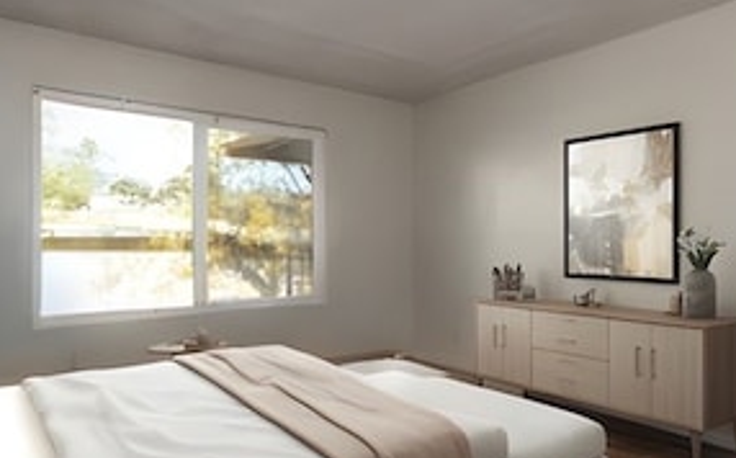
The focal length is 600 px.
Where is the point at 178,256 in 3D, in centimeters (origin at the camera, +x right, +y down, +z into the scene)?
(-132, 23, 515)

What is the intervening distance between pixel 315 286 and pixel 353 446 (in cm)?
375

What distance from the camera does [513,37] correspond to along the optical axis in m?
4.08

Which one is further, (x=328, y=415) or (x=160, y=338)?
(x=160, y=338)

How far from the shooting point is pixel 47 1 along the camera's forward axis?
13.8 feet

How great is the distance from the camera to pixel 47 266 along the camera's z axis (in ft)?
15.6

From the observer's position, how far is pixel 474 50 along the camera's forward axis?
14.4 feet

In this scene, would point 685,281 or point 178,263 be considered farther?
point 178,263

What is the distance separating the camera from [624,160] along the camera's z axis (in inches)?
150

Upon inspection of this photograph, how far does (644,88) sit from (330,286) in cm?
321

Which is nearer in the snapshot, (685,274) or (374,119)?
(685,274)

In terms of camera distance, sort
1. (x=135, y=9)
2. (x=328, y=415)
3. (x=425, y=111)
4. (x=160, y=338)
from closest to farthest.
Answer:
(x=328, y=415), (x=135, y=9), (x=160, y=338), (x=425, y=111)

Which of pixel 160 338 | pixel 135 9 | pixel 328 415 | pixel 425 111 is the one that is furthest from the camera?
pixel 425 111

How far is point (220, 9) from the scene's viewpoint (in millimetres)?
4028

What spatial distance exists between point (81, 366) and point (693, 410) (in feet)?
13.4

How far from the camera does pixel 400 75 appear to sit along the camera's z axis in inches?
204

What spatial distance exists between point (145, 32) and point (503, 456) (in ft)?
12.4

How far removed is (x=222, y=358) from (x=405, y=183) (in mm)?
3256

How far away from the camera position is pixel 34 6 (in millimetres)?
4321

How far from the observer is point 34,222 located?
4684 millimetres

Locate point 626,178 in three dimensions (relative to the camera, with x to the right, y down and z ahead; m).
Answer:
(1.76, -0.35, 3.78)

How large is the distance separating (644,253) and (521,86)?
1801 mm

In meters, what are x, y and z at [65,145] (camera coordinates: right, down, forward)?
(-1.90, -0.54, 4.80)
